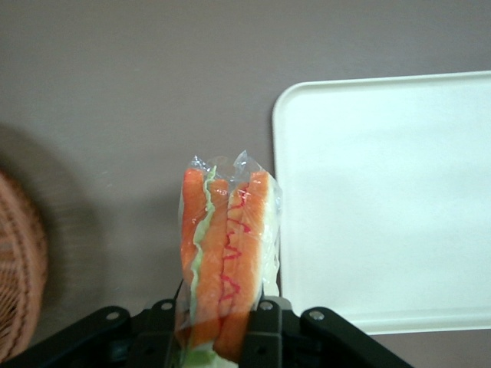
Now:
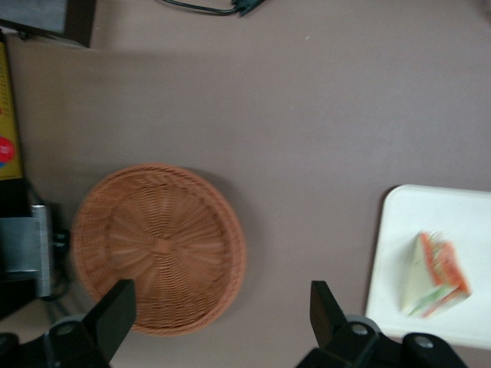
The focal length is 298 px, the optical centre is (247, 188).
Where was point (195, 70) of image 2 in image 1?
out of view
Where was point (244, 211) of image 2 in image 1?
[52, 179]
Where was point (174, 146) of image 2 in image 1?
out of view
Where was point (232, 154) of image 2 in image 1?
[11, 86]
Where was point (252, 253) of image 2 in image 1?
[80, 246]
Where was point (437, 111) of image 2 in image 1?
out of view
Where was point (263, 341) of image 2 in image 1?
out of view
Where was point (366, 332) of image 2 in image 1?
on the gripper
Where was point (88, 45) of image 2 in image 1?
out of view
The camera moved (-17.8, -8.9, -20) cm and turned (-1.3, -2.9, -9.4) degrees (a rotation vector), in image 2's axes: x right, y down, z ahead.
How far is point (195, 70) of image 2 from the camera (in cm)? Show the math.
Match in image 1: out of view, so can't triangulate
Estimated depth ~ 49.6 cm
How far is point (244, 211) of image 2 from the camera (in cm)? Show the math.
Match in image 1: (52, 179)
Lens distortion: small
With the camera's turn undone = (52, 179) rotated by (1.3, 2.9, 9.4) degrees = (77, 143)
Shift in x = 77 - 244 = -167 px
Pixels from centre = 77 - 247 = -170 px
Depth = (focal length * move right - pixels from centre * move ahead) / shift = (298 * (-17.8) - (-170) * (-20)) / (-167) = (-5304.4 - 3400) / (-167) = -8704.4 / (-167) = 52.1 cm
